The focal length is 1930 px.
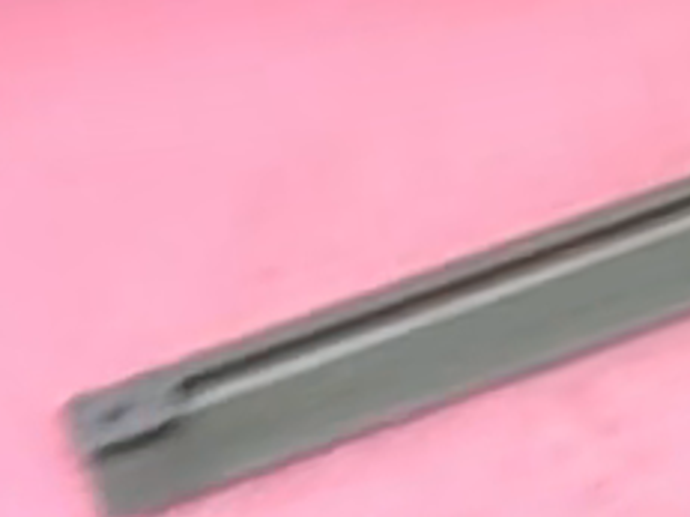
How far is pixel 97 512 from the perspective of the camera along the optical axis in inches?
10.06

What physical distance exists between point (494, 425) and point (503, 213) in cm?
3.0

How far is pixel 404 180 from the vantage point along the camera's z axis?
0.889 feet

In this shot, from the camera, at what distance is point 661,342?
0.857ft

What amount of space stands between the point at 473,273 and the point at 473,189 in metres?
0.014

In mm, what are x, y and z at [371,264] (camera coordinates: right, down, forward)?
(4, 1, 267)

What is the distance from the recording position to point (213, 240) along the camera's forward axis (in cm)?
27.0

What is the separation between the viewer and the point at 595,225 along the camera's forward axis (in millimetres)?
263

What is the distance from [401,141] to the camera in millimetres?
273

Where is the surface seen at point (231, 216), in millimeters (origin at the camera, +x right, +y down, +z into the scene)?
(-16, -6, 271)

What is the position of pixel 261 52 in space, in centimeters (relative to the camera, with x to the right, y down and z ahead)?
(-1.2, -3.0, 27.9)

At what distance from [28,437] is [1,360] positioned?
12 mm

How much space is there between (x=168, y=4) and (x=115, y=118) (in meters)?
0.019

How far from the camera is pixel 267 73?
10.93 inches

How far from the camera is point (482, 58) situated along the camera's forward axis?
276 millimetres

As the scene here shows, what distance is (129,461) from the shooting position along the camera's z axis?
257 mm

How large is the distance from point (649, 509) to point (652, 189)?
44mm
